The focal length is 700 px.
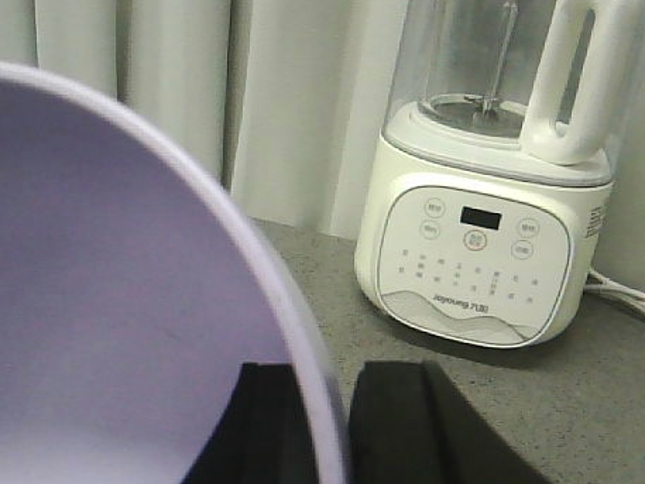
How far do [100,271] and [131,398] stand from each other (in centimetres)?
3.1

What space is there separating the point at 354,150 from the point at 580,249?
27.8 centimetres

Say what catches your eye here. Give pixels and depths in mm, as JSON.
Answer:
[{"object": "bowl", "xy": [57, 363], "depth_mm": 164}]

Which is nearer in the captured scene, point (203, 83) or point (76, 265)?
point (76, 265)

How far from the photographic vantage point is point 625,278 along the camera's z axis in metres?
0.72

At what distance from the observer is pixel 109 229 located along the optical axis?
144 millimetres

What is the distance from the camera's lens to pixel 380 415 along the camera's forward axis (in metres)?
0.10

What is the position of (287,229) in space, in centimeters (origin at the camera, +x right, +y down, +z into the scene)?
(-4.0, -1.4, 79.0)

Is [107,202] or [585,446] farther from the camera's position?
[585,446]

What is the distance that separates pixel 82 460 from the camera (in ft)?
0.54

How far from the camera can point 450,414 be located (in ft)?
0.32

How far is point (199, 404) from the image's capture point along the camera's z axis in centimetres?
15.4

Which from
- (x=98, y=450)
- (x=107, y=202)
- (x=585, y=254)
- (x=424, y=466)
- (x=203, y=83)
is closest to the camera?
(x=424, y=466)

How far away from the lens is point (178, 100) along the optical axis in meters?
0.78

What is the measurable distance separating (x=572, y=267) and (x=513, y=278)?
46mm

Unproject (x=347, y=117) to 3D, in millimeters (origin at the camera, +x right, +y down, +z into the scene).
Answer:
(27, -133, 743)

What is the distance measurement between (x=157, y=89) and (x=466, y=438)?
2.515 ft

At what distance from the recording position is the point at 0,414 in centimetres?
16.7
